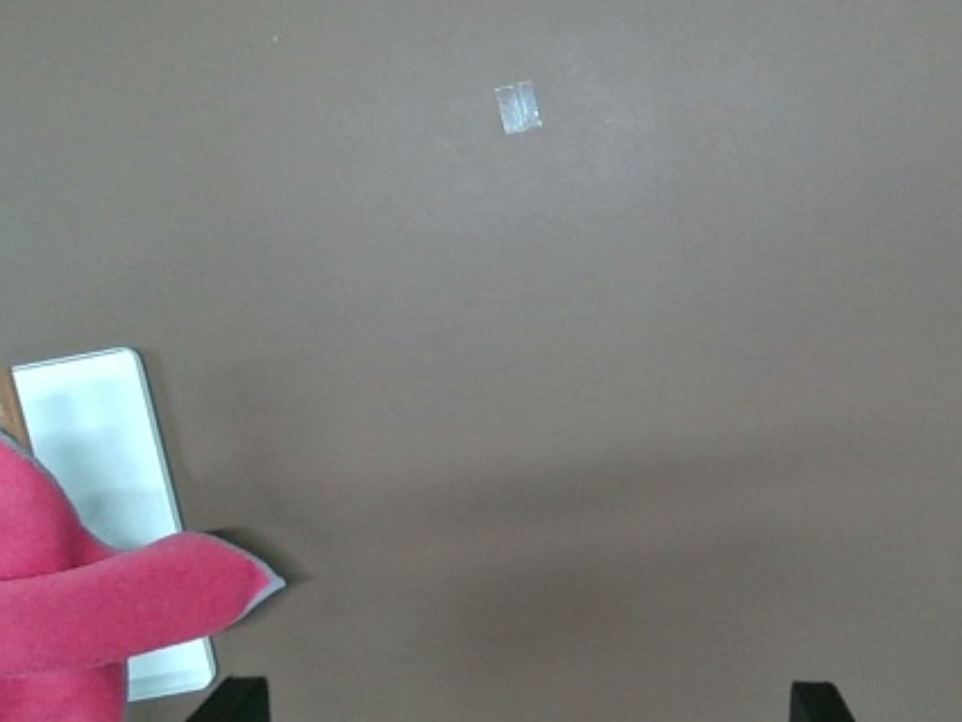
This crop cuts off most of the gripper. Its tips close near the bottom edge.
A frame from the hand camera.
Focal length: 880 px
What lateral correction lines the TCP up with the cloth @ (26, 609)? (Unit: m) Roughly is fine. Left by 0.29 metres
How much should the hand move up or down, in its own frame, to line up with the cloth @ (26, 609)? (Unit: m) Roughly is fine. Down by 0.10 metres
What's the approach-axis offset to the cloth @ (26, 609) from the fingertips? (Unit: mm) 295 millimetres
